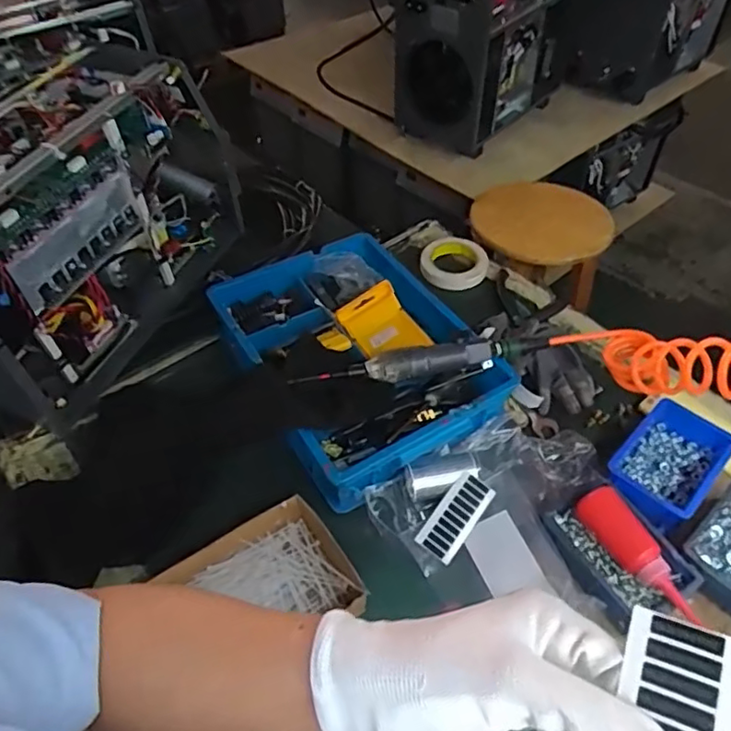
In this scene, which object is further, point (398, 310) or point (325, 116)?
point (325, 116)

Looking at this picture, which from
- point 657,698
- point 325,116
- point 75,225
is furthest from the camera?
point 325,116

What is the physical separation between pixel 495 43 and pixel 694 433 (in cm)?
117.0

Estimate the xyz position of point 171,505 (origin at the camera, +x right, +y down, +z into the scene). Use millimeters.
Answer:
(-246, 178, 755)

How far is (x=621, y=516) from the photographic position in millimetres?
626

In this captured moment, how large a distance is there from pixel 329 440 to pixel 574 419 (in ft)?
1.084

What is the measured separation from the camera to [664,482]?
0.719 meters

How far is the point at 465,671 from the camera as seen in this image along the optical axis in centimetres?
24.9

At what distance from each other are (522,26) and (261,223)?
0.985 meters

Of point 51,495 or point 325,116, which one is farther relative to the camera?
point 325,116

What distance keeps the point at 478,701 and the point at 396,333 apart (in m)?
0.617

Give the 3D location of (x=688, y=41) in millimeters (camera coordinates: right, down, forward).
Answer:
(1061, -1064, 1955)

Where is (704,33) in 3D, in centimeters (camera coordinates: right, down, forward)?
(113.6, -111.2, 199.2)

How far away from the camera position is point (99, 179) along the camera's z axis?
75.9 cm

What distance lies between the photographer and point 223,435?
2.368 ft

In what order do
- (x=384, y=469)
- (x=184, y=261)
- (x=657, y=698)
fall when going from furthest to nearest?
(x=184, y=261)
(x=384, y=469)
(x=657, y=698)

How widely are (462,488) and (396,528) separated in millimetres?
90

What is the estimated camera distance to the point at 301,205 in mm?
1100

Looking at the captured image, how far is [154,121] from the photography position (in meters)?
0.824

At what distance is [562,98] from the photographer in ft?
6.022

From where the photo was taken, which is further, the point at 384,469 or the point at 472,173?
the point at 472,173

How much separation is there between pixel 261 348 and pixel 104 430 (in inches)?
9.22

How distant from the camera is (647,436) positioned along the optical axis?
29.61 inches
